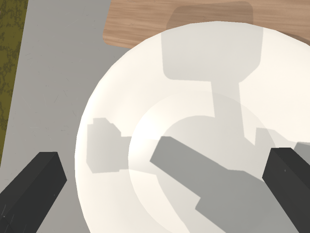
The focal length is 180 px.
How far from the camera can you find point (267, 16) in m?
0.120

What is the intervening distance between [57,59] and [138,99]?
0.115 m

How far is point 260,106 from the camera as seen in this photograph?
0.371 ft

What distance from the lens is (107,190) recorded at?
0.146 meters

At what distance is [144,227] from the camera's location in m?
0.138

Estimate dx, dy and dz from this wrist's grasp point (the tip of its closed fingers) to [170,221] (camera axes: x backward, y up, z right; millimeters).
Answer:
(-39, -52, 7)

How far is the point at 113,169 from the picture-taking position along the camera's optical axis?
0.149 meters

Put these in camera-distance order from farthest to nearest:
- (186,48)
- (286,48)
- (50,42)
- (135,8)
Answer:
(50,42), (135,8), (186,48), (286,48)

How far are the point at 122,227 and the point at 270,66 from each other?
0.496 ft

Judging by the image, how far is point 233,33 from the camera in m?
0.108

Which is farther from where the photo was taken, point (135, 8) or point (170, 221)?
point (135, 8)

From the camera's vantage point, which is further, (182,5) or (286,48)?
(182,5)

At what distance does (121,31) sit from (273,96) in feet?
0.435

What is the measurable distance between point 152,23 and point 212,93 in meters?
0.079

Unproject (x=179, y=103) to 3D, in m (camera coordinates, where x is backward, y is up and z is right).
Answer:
(-0.136, 0.010, 0.018)

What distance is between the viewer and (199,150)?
5.05 inches

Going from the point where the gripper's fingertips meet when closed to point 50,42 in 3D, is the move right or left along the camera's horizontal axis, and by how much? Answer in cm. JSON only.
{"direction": "left", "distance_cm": 12.0}

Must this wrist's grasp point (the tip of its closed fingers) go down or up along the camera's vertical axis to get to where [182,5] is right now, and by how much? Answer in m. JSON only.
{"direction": "up", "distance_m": 0.114}

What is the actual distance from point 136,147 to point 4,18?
2314 millimetres

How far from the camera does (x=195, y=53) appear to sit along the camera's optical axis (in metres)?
0.122

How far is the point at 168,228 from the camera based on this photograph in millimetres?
134

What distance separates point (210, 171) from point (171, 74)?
74mm

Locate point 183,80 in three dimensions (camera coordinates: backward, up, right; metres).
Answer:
(-0.132, 0.026, 0.021)

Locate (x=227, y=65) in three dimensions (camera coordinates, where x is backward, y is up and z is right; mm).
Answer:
(-117, 33, 47)

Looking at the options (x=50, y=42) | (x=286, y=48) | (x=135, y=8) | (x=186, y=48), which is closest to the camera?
(x=286, y=48)

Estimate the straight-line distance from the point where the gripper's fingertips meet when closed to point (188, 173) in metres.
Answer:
0.043
